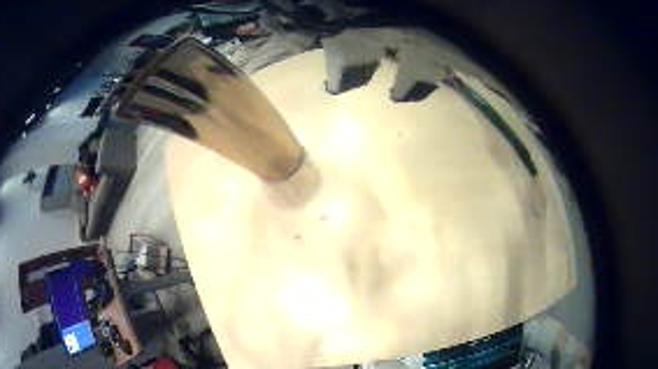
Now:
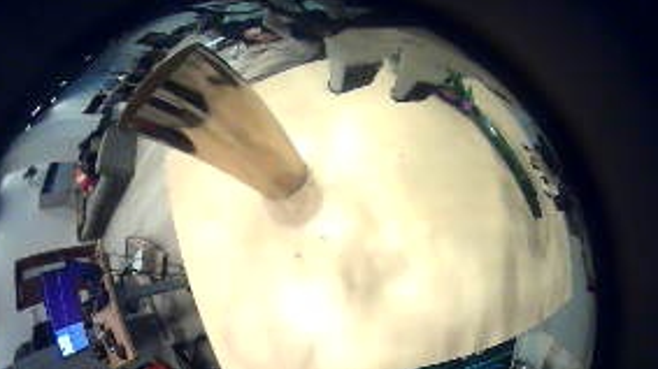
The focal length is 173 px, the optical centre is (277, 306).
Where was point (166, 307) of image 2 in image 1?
[171, 302]
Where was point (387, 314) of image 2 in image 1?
[390, 297]
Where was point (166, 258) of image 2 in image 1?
[169, 252]
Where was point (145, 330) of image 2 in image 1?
[150, 326]
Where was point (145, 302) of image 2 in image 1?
[150, 298]
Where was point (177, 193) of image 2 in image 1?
[178, 185]
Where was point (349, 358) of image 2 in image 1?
[353, 344]
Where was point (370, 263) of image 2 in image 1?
[372, 244]
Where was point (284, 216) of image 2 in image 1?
[284, 201]
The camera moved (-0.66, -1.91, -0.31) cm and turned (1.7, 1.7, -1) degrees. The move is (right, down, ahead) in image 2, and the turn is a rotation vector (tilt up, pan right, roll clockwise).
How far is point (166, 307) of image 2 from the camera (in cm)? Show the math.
Same point in image 1: (171, 302)
Lens distortion: too large to triangulate
Depth by eye ≈ 167.8 cm
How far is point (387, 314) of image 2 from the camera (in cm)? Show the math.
Same point in image 1: (390, 297)
Lens distortion: too large to triangulate
Depth by eye ≈ 27.9 cm
